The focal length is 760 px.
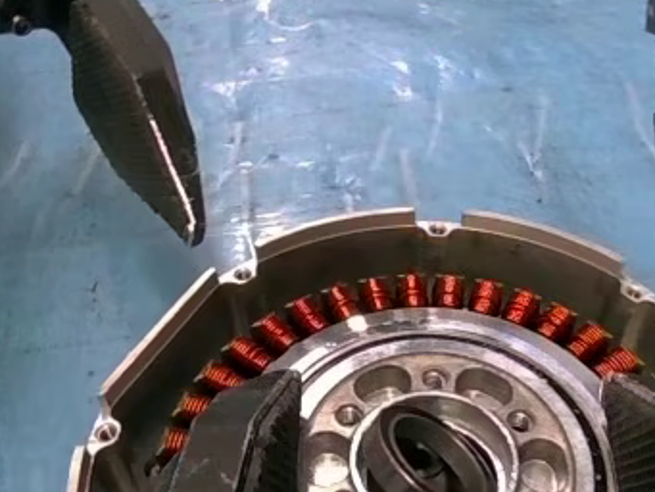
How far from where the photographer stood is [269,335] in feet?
0.386

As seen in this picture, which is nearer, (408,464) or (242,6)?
(408,464)

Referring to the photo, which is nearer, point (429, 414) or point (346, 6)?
point (429, 414)

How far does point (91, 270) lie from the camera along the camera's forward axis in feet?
0.550

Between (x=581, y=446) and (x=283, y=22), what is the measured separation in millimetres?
189

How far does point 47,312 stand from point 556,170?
12.7 centimetres

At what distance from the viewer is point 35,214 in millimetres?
181

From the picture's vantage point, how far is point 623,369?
0.368 ft

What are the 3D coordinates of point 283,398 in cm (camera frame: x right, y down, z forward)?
(-0.5, 1.9, 9.4)

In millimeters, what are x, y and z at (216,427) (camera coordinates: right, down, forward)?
(-12, 20, 83)

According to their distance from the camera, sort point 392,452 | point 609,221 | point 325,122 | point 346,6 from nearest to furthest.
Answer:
1. point 392,452
2. point 609,221
3. point 325,122
4. point 346,6

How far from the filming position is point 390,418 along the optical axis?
0.101 meters

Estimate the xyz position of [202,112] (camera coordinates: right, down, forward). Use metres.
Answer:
(-0.034, -0.036, 0.215)

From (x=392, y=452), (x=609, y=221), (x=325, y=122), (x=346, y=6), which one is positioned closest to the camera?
(x=392, y=452)

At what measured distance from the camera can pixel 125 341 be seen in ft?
0.500

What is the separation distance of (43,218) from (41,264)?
0.60 inches

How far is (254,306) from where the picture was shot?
12.6 centimetres

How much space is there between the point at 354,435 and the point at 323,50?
0.163 m

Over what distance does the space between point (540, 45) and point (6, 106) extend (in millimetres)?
159

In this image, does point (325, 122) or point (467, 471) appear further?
point (325, 122)

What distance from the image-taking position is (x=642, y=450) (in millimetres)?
87

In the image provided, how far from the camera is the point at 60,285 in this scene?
0.164 meters

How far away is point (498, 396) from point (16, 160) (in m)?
0.141
